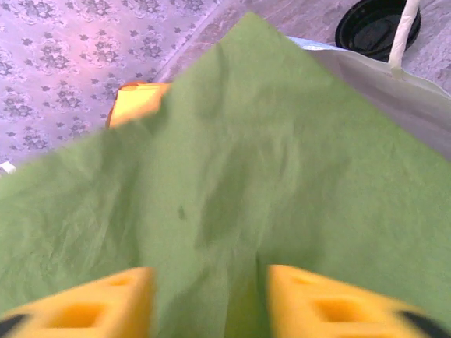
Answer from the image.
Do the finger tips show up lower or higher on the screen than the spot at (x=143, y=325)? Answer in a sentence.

The finger tips are higher in the picture.

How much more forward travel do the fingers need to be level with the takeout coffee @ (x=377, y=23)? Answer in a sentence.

Counting only the direction the gripper points, the takeout coffee @ (x=377, y=23) is ahead of the jaw tips by 0.351 m.

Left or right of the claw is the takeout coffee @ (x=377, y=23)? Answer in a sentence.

With respect to the fingers, the takeout coffee @ (x=377, y=23) is located on the right.

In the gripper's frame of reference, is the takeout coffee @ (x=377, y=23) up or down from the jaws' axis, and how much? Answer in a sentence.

The TCP, moving up or down in the gripper's frame to center on the takeout coffee @ (x=377, y=23), needs to go 0.071 m up.

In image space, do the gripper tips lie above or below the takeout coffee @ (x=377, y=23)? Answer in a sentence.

The gripper tips appear below the takeout coffee @ (x=377, y=23) in the frame.

